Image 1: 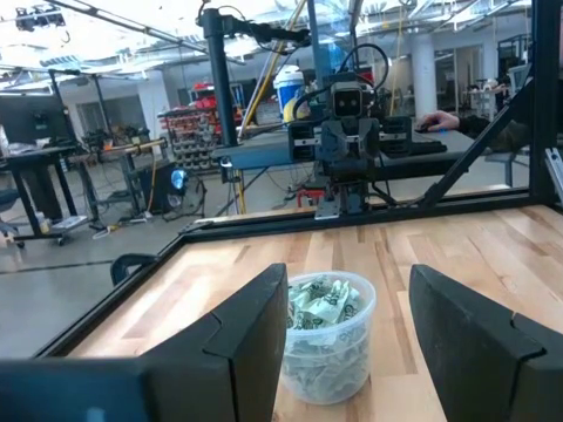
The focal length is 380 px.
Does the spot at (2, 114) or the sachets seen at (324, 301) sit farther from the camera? spot at (2, 114)
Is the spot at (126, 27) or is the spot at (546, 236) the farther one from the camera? spot at (126, 27)
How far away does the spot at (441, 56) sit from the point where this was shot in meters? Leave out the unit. 3.24
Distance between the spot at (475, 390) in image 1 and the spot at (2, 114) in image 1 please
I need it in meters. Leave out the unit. 3.72
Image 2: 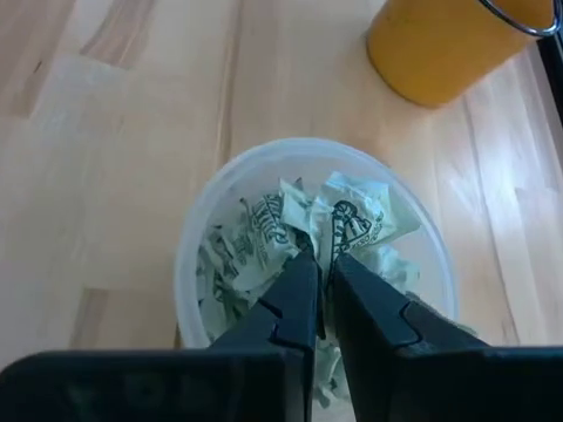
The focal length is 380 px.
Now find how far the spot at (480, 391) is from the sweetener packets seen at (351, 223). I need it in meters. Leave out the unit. 0.09
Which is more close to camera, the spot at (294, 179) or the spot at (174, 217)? spot at (294, 179)
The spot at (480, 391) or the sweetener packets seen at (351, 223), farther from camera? sweetener packets seen at (351, 223)
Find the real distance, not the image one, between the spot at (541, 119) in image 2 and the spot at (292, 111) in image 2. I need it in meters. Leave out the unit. 0.28
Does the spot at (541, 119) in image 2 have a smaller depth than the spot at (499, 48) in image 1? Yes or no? yes
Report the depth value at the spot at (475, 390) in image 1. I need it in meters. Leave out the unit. 0.07
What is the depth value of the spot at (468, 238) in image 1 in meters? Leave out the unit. 0.45
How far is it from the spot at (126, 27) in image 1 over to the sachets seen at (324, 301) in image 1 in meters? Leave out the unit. 3.65
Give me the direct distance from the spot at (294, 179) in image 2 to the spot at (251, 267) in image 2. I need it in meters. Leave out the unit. 0.03
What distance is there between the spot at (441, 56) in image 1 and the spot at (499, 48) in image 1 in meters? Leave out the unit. 0.50
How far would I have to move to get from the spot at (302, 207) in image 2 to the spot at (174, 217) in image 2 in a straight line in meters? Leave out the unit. 0.10
